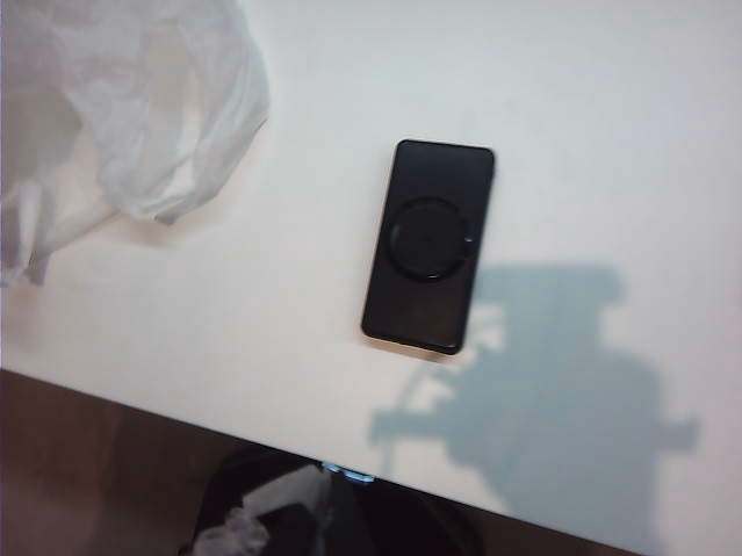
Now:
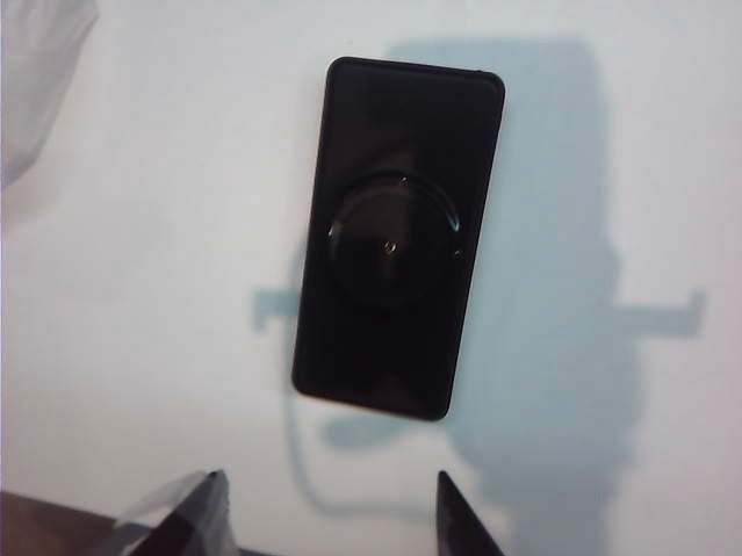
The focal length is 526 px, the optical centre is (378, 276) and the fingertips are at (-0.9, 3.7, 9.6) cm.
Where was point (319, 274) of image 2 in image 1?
[384, 255]
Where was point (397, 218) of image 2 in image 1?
[432, 221]
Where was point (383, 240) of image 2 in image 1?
[424, 234]
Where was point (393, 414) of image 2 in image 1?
[424, 351]
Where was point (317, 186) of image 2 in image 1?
[386, 205]
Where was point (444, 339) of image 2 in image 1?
[460, 297]
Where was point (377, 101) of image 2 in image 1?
[423, 160]
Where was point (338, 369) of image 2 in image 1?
[391, 315]
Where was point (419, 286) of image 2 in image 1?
[445, 261]
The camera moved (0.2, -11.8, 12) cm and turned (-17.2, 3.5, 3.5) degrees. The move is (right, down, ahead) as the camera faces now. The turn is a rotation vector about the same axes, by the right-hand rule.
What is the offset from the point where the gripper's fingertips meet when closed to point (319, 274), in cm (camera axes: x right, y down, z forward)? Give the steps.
Match in image 1: (384, 255)
Lens distortion: small
Without the rotation = (384, 255) rotated by (17.2, -3.5, -3.5) degrees = (345, 90)
Disparity in y = 90 − 274 = -184 px
Pixels from centre = 90 − 276 = -186 px
Depth = (focal length × move down − pixels from centre × move ahead) / disparity = (526 × (-11.8) − (-186) × 12) / (-184) = (-6206.8 − (-2232)) / (-184) = -3974.8 / (-184) = 21.6 cm
Right of the camera = (x − centre x) × depth / focal length = (319 − 378) × 21.6 / 526 = -2.4 cm
Down from the camera = (y − centre y) × depth / focal length = (274 − 276) × 21.6 / 526 = -0.1 cm
Offset = (right, down, depth) − fingertips = (-2.4, -0.1, 21.6) − (-0.9, 3.7, 9.6) = (-1.5, -3.8, 12.0) cm
Between the fingers? no
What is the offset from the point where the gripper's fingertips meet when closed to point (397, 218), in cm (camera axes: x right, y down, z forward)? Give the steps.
Match in image 1: (432, 221)
Lens distortion: small
Without the rotation = (432, 221) rotated by (17.2, -3.5, -3.5) degrees = (394, 49)
Disparity in y = 49 − 218 = -169 px
Pixels from centre = 49 − 276 = -227 px
Depth = (focal length × move down − pixels from centre × move ahead) / disparity = (526 × (-11.8) − (-227) × 12) / (-169) = (-6206.8 − (-2724)) / (-169) = -3482.8 / (-169) = 20.6 cm
Right of the camera = (x − centre x) × depth / focal length = (397 − 378) × 20.6 / 526 = 0.7 cm
Down from the camera = (y − centre y) × depth / focal length = (218 − 276) × 20.6 / 526 = -2.3 cm
Offset = (right, down, depth) − fingertips = (0.7, -2.3, 20.6) − (-0.9, 3.7, 9.6) = (1.6, -6.0, 11.0) cm
Between the fingers? no
